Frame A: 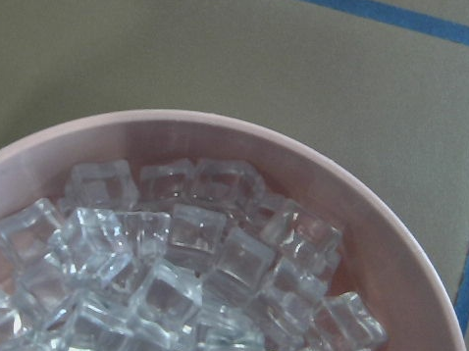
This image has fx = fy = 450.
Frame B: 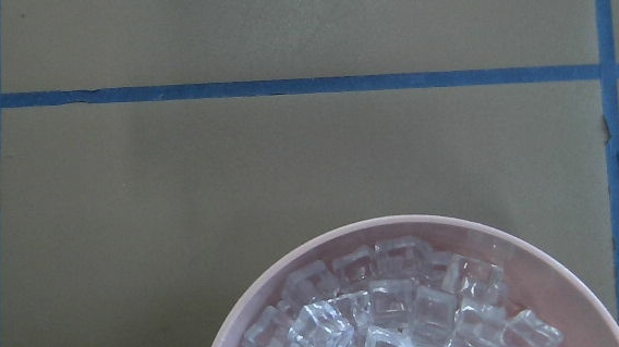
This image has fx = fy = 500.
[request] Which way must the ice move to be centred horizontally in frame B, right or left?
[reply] left
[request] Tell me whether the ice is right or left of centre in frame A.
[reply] left
